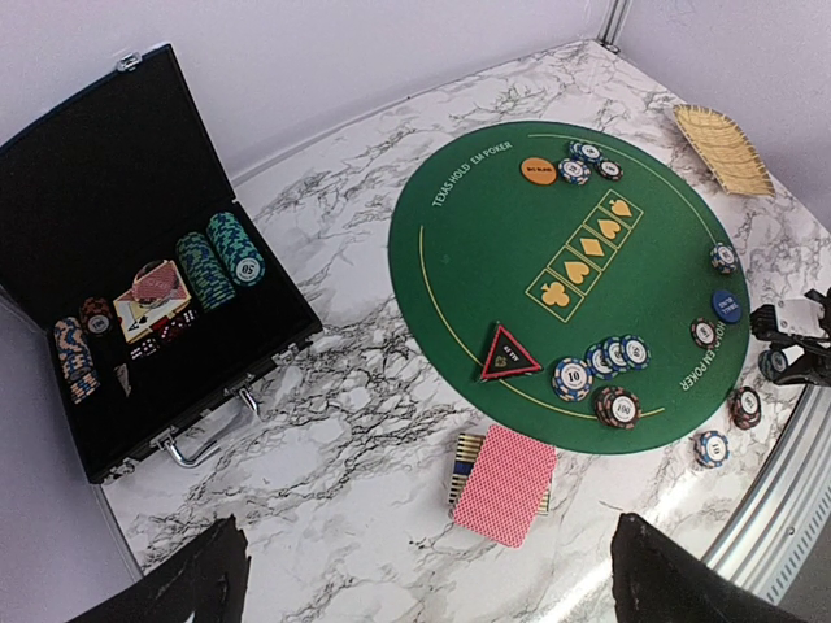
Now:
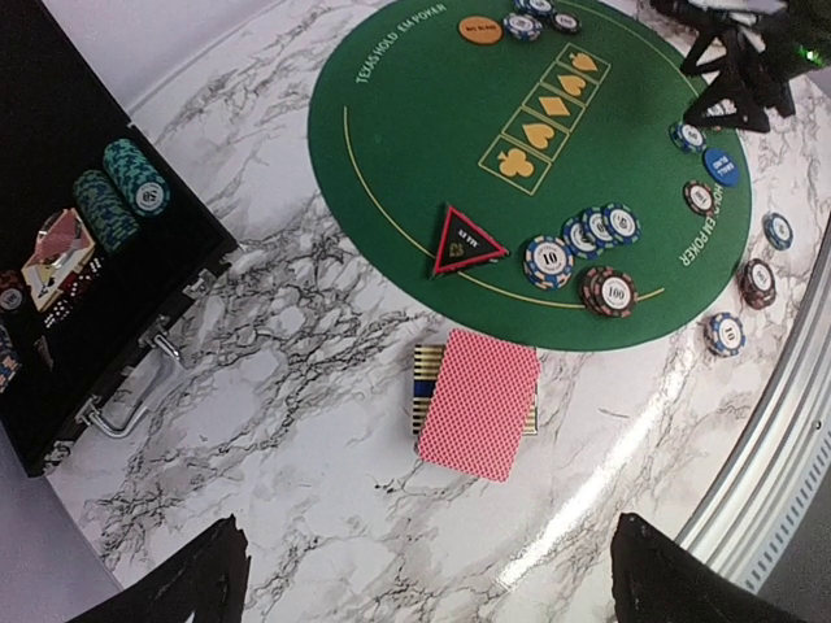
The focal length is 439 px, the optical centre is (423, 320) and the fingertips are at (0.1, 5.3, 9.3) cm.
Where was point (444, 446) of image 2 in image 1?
[474, 514]
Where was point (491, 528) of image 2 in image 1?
[499, 588]
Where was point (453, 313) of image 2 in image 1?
[492, 412]
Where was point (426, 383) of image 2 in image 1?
[465, 464]
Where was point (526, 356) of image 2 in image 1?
[546, 451]
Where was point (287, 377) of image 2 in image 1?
[349, 443]
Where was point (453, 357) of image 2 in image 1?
[490, 445]
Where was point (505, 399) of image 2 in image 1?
[526, 483]
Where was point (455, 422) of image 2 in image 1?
[485, 496]
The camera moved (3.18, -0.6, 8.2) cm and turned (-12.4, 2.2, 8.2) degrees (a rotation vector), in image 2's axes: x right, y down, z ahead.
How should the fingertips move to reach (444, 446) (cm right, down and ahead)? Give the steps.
Match in image 1: (474, 514)
Lens distortion: too large to triangulate
Estimated depth ≈ 28.3 cm
Right of the camera ≈ 1.4 cm
Down from the camera ≈ 8.4 cm
From the fingertips = (right, down, depth) - fingertips = (1.4, 8.4, 28.3) - (0.1, 5.3, 9.3) = (1.3, 3.1, 19.0) cm
If I closed now, would that point be between the fingertips? no
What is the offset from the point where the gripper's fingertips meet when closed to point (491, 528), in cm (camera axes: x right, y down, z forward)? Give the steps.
Match in image 1: (499, 588)
Lens distortion: too large to triangulate
Estimated depth ≈ 30.2 cm
Right of the camera ≈ 5.1 cm
Down from the camera ≈ 15.7 cm
From the fingertips = (right, down, depth) - fingertips = (5.1, 15.7, 30.2) - (0.1, 5.3, 9.3) = (5.0, 10.4, 20.9) cm
If I closed now, would that point be between the fingertips? no
